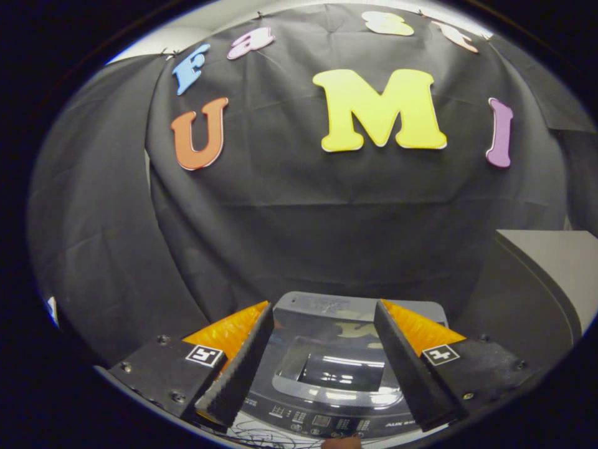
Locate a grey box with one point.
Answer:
(545, 280)

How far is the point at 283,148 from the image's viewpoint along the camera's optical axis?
58.8cm

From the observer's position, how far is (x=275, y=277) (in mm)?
789

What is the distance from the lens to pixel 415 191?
0.510 m

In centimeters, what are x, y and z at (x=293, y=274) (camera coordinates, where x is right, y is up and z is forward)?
(-2.4, -22.1, 75.4)

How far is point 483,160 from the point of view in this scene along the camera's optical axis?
0.386 meters

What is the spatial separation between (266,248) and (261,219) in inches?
5.05

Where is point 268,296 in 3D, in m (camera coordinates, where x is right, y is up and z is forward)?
(-0.145, -0.369, 0.848)

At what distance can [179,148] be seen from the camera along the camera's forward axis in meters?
0.710

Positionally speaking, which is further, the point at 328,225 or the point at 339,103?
the point at 328,225

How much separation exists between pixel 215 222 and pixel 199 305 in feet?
1.864

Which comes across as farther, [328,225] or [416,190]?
[328,225]

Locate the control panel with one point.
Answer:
[327, 425]

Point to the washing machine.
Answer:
(336, 368)

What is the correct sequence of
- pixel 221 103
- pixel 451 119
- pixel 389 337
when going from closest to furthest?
pixel 389 337 → pixel 451 119 → pixel 221 103

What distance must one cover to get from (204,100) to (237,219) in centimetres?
60.8

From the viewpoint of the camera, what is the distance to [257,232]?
730mm

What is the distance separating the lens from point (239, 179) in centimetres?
67.4

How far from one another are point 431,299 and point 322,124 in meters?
0.827

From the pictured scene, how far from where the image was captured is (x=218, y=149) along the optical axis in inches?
25.96
